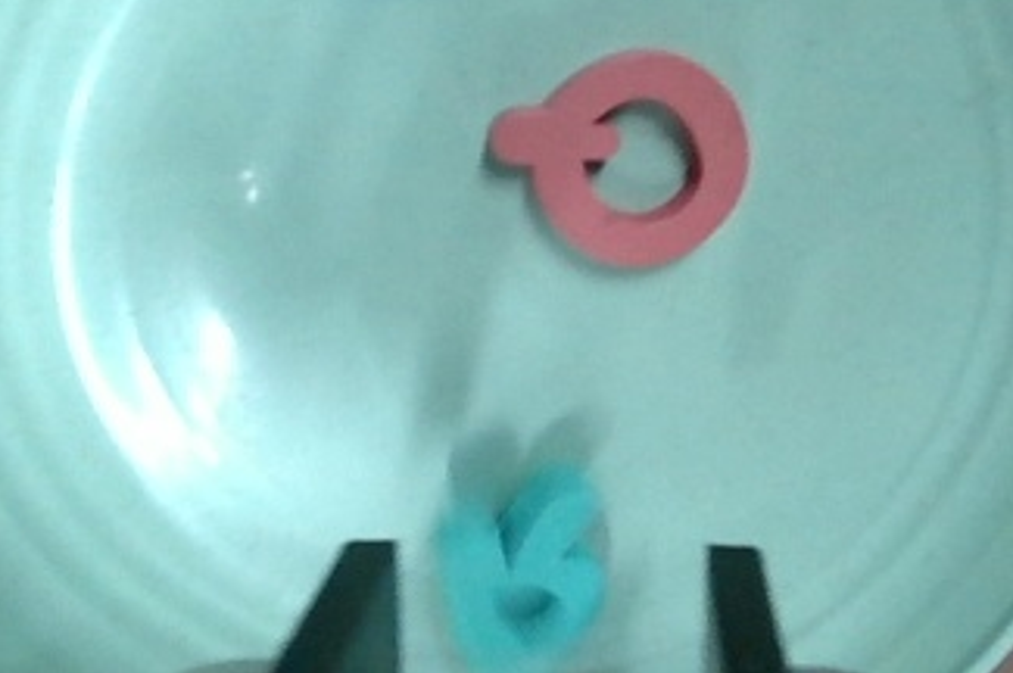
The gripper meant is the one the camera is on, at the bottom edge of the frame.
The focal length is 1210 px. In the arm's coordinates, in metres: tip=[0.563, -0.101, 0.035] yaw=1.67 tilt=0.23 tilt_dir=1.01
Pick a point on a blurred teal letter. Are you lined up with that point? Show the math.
Blurred teal letter: pixel (515, 568)
Going straight down, the gripper lands at: (527, 535)
Error right in the picture: about -0.001 m
Error up in the picture: about -0.005 m
Picture right, in the arm's axes = (cos(yaw), sin(yaw)) = (cos(1.67), sin(1.67)) = (-0.099, 0.995)
Picture up, in the arm's axes = (-sin(yaw), cos(yaw)) = (-0.995, -0.099)
Move = error right * picture right + error up * picture up = -0.001 * (-0.099, 0.995) + (-0.005) * (-0.995, -0.099) = (0.005, -0.001) m
New position = tip + move = (0.563, -0.101) + (0.005, -0.001) = (0.568, -0.102) m
Distance to move = sqrt(0.005^2 + (-0.001)^2) = 0.005 m
Lined up (within 0.02 m)? 0.005 < 0.02, so yes
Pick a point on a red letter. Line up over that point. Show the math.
Red letter: pixel (637, 154)
Going straight down, the gripper lands at: (527, 535)
Error right in the picture: about 0.021 m
Error up in the picture: about 0.060 m
Picture right, in the arm's axes = (cos(yaw), sin(yaw)) = (cos(1.67), sin(1.67)) = (-0.099, 0.995)
Picture up, in the arm's axes = (-sin(yaw), cos(yaw)) = (-0.995, -0.099)
Move = error right * picture right + error up * picture up = 0.021 * (-0.099, 0.995) + 0.060 * (-0.995, -0.099) = (-0.062, 0.015) m
New position = tip + move = (0.563, -0.101) + (-0.062, 0.015) = (0.501, -0.086) m
Distance to move = sqrt((-0.062)^2 + 0.015^2) = 0.064 m
Lined up before moving (within 0.02 m)? 0.064 >= 0.02, so no
